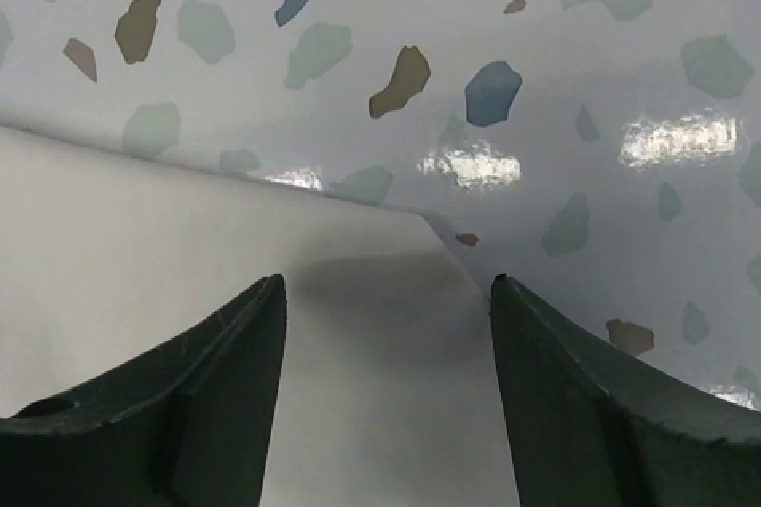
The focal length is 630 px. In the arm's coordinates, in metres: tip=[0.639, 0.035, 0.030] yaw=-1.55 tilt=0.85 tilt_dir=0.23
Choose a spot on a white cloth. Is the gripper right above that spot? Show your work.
White cloth: at (37, 262)
Going straight down, the gripper lands at: (395, 286)
Gap right in the image ≈ -0.107 m
Gap up in the image ≈ 0.004 m
Image right, in the arm's axes = (cos(yaw), sin(yaw)) = (cos(-1.55), sin(-1.55)) = (0.021, -1.000)
Image up, in the arm's axes = (-sin(yaw), cos(yaw)) = (1.000, 0.021)
Move = gap right × image right + gap up × image up = -0.107 × (0.021, -1.000) + 0.004 × (1.000, 0.021) = (0.002, 0.107) m
Goal = tip + move = (0.639, 0.035) + (0.002, 0.107) = (0.641, 0.142) m
Length of the move = √(0.002² + 0.107²) = 0.107 m
Lined up (within 0.02 m)? 0.107 ≥ 0.02, so no
